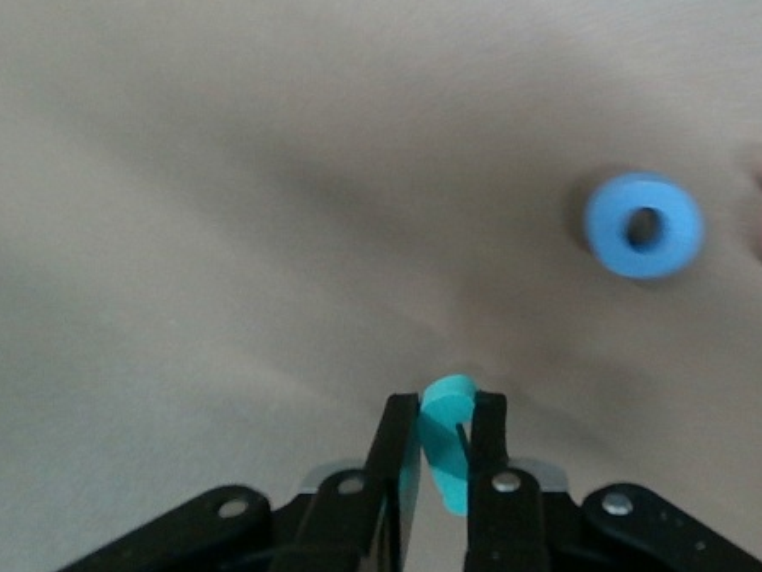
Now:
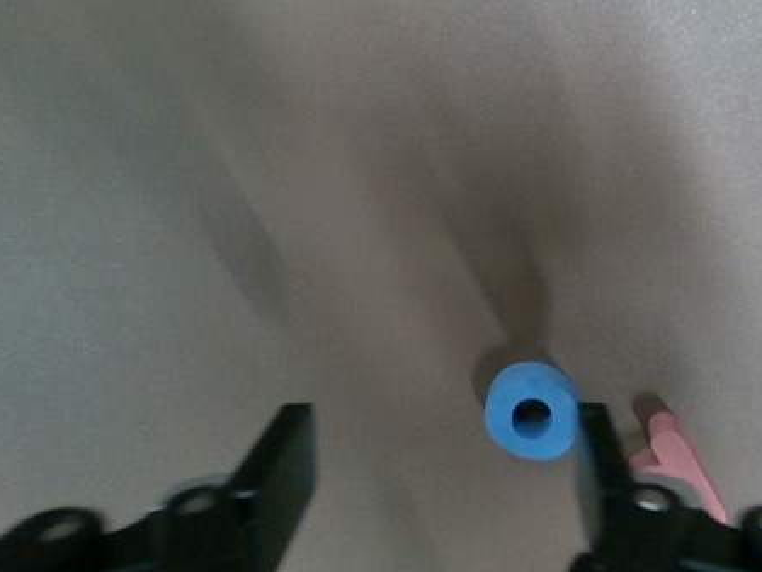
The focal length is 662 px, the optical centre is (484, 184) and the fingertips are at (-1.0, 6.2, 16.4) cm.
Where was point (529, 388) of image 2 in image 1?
[626, 200]
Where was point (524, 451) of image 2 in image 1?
[656, 270]
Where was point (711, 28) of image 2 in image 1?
out of view
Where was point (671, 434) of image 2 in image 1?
out of view
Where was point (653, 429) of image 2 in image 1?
out of view
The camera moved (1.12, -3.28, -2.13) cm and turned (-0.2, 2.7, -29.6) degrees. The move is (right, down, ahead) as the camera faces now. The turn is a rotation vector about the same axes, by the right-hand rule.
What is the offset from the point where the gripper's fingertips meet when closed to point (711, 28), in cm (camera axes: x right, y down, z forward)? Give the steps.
Match in image 1: out of view, so can't triangulate
Depth by eye ≈ 15.0 cm
Right of the camera = (x - centre x) · depth / focal length = (711 - 484) · 15.0 / 662 = 5.1 cm
Down from the camera = (y - centre y) · depth / focal length = (28 - 184) · 15.0 / 662 = -3.5 cm
From the fingertips = (right, down, depth) - fingertips = (5.1, -3.5, 15.0) - (-1.0, 6.2, 16.4) = (6.1, -9.7, -1.4) cm
Would the fingertips close on that exact spot? no
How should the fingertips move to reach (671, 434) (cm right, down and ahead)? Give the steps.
Match in image 1: out of view, so can't triangulate
Depth by eye ≈ 16.7 cm
Right of the camera = (x - centre x) · depth / focal length = (671 - 484) · 16.7 / 662 = 4.7 cm
Down from the camera = (y - centre y) · depth / focal length = (434 - 184) · 16.7 / 662 = 6.3 cm
From the fingertips = (right, down, depth) - fingertips = (4.7, 6.3, 16.7) - (-1.0, 6.2, 16.4) = (5.7, 0.1, 0.3) cm
Would the fingertips close on that exact spot? no
